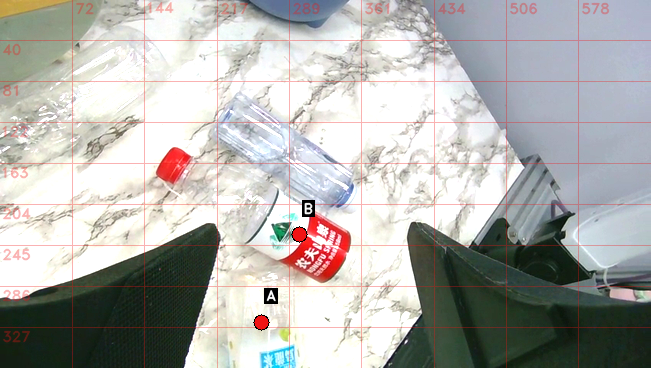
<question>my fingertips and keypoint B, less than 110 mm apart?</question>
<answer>no</answer>
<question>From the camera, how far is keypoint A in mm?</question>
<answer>Approximately 277 mm.</answer>
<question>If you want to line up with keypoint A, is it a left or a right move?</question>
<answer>Looks like left.</answer>
